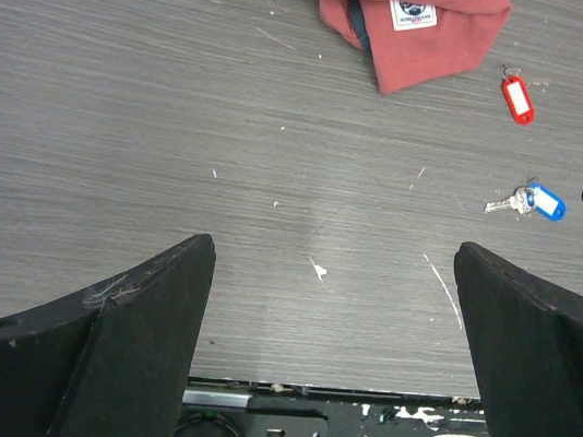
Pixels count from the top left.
Which side should I shove the blue-tagged key at (549, 205) from, right or left, so it slides out of the frame across the closer side edge?
A: right
B: left
-> B: left
In a vertically flipped version of this photo, is the red-tagged key at (515, 92) on the left or right?
A: left
B: right
-> B: right
Would it be wrong to say the gripper is to the right of the blue-tagged key at (549, 205) in the wrist camera image?
A: yes
B: no
-> A: yes
